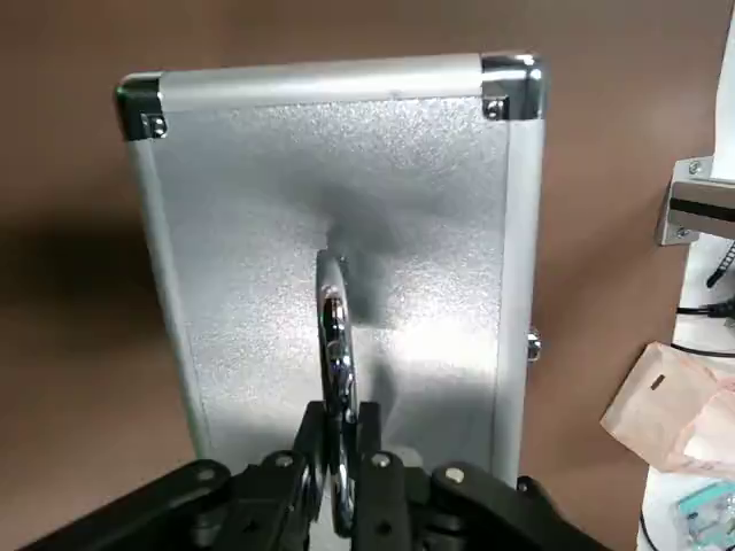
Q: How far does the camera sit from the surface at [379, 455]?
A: 4.4 inches
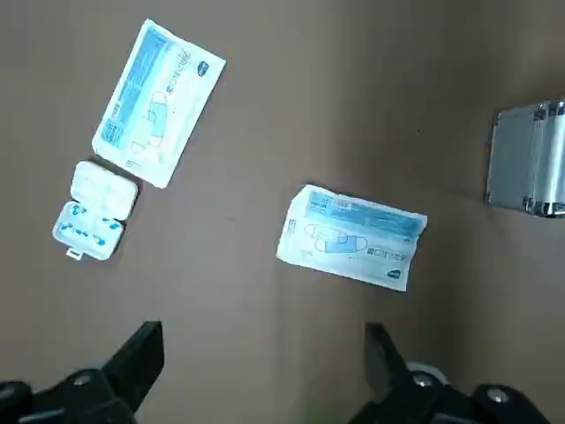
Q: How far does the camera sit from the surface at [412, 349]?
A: 25.7 inches
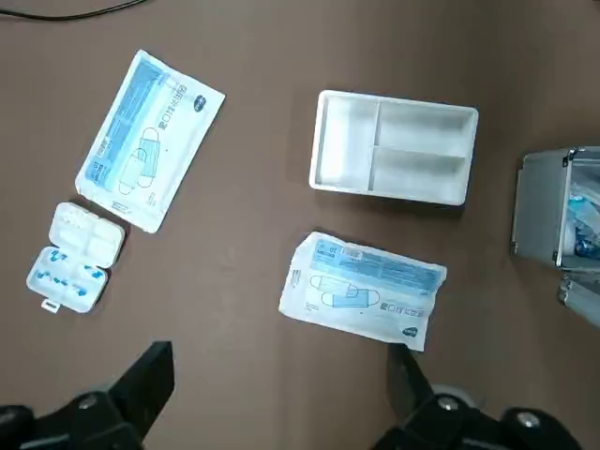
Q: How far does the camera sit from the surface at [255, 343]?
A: 23.7 inches
